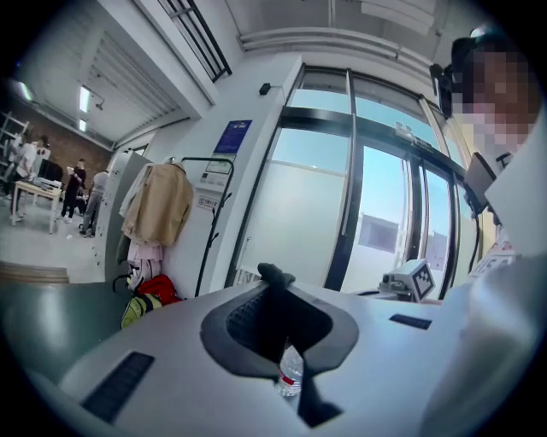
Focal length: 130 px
Point to a coat rack, then give the depth in centimeters. Don't guess: give null if it isn't shown.
column 214, row 224, 82.6 cm
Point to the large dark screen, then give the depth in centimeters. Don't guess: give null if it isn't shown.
null
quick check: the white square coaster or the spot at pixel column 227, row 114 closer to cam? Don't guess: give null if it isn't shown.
null
What's the as-the-crow-flies distance from the spot at pixel column 357, row 240 to the spot at pixel column 388, row 207, in centimeters?
50.3
For the beige coat and the spot at pixel column 344, row 177, which is farther from the camera? Don't guess: give null if it isn't shown.
spot at pixel column 344, row 177
